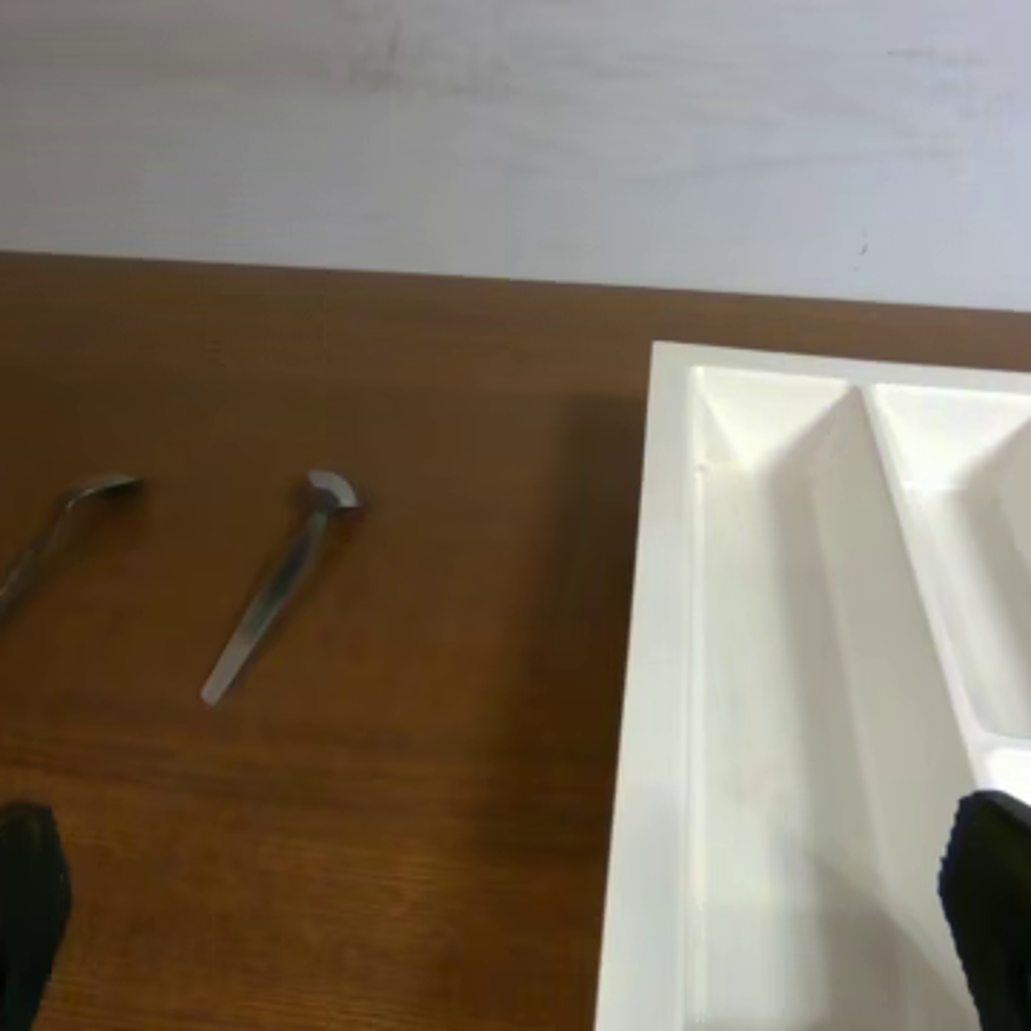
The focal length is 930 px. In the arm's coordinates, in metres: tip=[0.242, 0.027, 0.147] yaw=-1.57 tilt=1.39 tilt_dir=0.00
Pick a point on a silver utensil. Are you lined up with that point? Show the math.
Silver utensil: pixel (327, 488)
Spot straight below the gripper: below the image
Offset right in the image ≈ -0.080 m
Offset up in the image ≈ 0.286 m
Image right, in the arm's axes = (cos(yaw), sin(yaw)) = (cos(-1.57), sin(-1.57)) = (0.001, -1.000)
Image up, in the arm's axes = (-sin(yaw), cos(yaw)) = (1.000, 0.001)
Move = offset right × image right + offset up × image up = -0.080 × (0.001, -1.000) + 0.286 × (1.000, 0.001) = (0.286, 0.080) m
Target = tip + move = (0.242, 0.027) + (0.286, 0.080) = (0.528, 0.107) m
Distance to move = √(0.286² + 0.080²) = 0.297 m
Lined up (within 0.02 m)? 0.297 ≥ 0.02, so no
